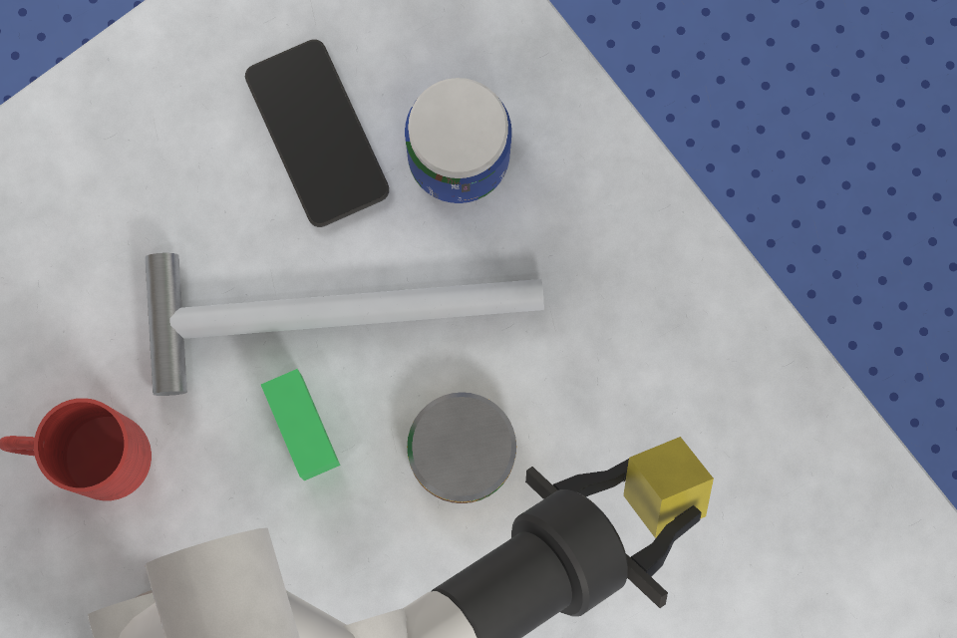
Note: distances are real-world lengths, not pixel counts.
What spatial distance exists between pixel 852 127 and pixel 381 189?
40.00 inches

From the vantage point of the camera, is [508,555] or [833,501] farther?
[833,501]

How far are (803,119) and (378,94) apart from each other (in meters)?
0.964

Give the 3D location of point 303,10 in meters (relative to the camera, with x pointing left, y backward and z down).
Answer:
(0.143, -1.646, -0.252)

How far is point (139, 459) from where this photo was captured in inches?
60.40

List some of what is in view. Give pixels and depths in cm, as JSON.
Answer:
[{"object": "jar", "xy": [458, 141], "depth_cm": 153.2}, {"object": "hammer", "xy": [303, 313], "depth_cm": 158.3}]

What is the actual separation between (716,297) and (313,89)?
0.365m

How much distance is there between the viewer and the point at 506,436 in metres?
1.561

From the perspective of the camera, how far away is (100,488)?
148.4cm

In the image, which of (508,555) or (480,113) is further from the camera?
(480,113)

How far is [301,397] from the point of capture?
1.552 meters

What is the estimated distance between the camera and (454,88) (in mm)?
1538

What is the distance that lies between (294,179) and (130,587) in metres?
0.347

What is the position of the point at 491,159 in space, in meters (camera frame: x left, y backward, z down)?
(-0.010, -1.530, -0.121)

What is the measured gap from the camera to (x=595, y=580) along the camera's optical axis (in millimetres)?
1274

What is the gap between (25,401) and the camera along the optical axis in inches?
62.89

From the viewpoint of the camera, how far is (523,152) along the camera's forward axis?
64.17 inches

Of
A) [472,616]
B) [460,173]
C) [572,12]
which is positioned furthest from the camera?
[572,12]
